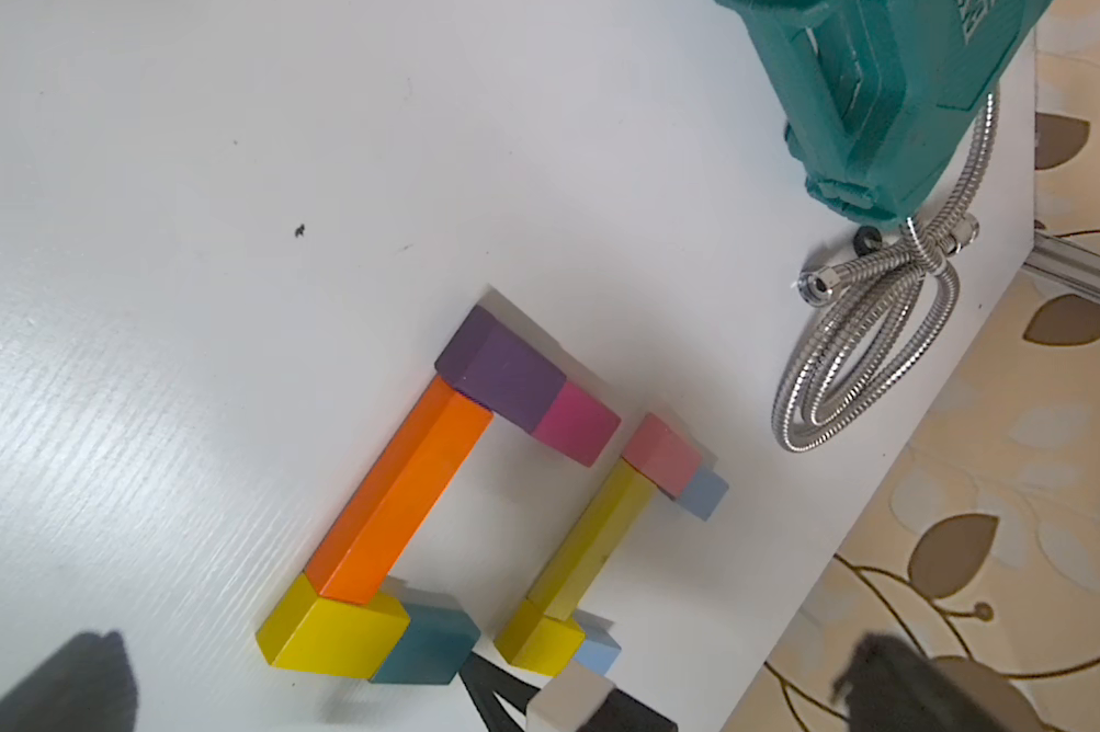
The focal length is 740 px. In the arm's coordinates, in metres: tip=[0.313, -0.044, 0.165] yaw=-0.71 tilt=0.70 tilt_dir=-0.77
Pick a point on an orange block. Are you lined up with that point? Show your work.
Orange block: pixel (403, 492)
Where the gripper would land if lowered vertically: (126, 239)
Gap right in the image: about 0.070 m
Gap up in the image: about -0.122 m
Image right, in the arm's axes = (cos(yaw), sin(yaw)) = (cos(-0.71), sin(-0.71)) = (0.758, -0.652)
Image up, in the arm's axes = (-sin(yaw), cos(yaw)) = (0.652, 0.758)
Move = gap right * image right + gap up * image up = 0.070 * (0.758, -0.652) + (-0.122) * (0.652, 0.758) = (-0.026, -0.138) m
Goal = tip + move = (0.313, -0.044) + (-0.026, -0.138) = (0.287, -0.182) m
Length of the move = sqrt((-0.026)^2 + (-0.138)^2) = 0.140 m
Lined up (within 0.02 m)? 0.140 >= 0.02, so no
